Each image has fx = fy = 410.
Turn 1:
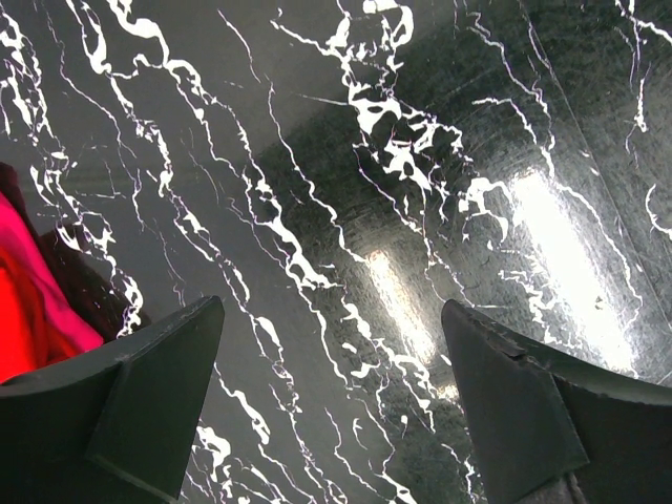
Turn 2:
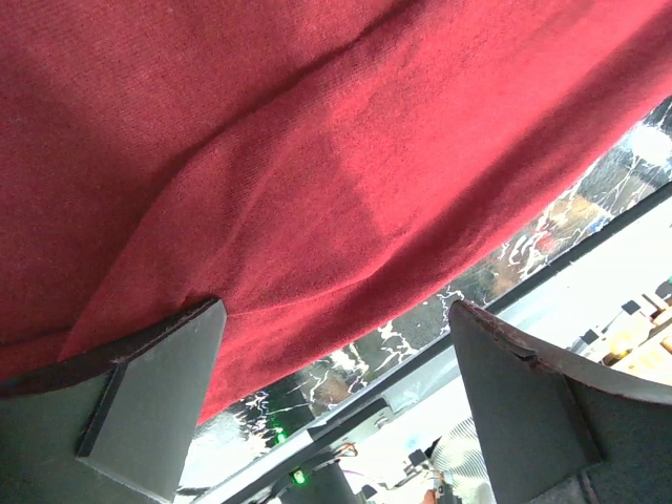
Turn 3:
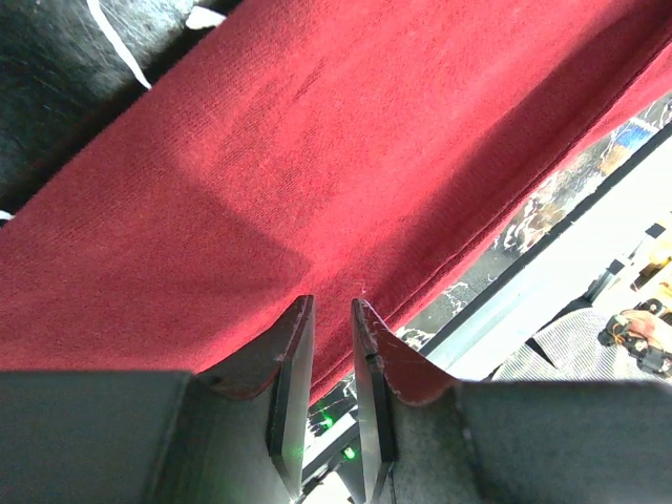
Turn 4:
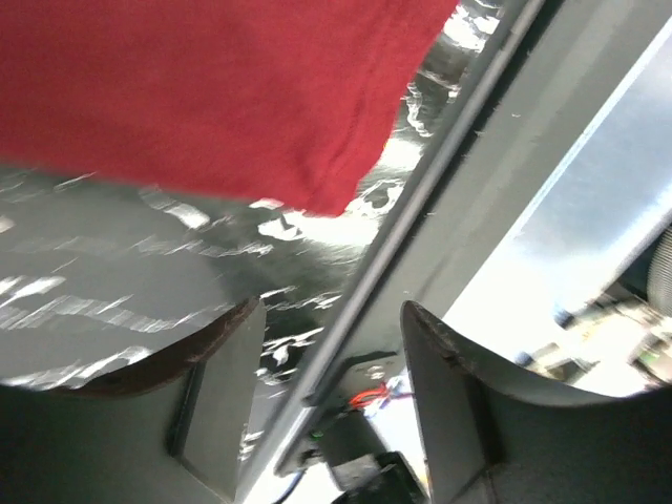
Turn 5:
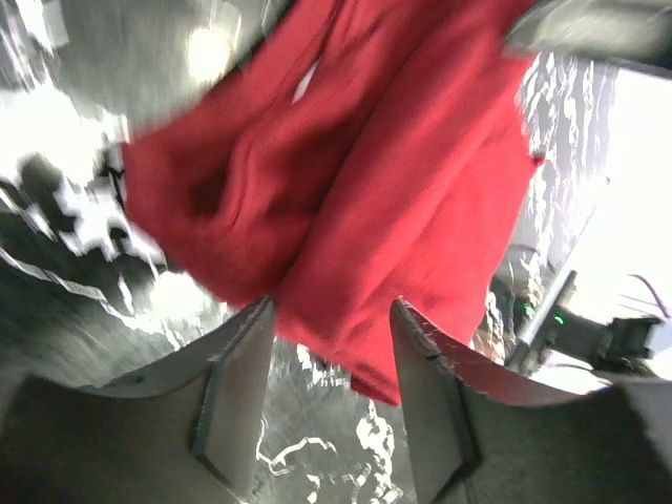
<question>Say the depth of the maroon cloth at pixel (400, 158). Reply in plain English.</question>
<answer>17.3cm, roughly.</answer>
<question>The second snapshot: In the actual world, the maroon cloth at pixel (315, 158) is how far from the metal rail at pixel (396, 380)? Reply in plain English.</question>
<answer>Straight line: 27.4cm.</answer>
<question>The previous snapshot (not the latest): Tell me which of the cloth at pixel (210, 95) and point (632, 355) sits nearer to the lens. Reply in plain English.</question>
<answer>The cloth at pixel (210, 95) is in front.</answer>
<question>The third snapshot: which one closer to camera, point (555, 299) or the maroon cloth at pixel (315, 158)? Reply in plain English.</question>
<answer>Going with the maroon cloth at pixel (315, 158).</answer>
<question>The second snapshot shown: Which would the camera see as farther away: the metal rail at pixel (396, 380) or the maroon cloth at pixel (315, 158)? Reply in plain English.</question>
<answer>Farther: the metal rail</answer>
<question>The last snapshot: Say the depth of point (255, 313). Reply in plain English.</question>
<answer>It's about 12.3cm away.</answer>
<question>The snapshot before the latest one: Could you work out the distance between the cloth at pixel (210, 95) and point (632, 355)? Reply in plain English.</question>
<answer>Approximately 112.6cm.</answer>
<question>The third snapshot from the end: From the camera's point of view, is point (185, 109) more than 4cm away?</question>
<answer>Yes.</answer>
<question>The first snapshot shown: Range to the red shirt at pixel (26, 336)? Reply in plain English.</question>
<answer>32.1cm or so.</answer>
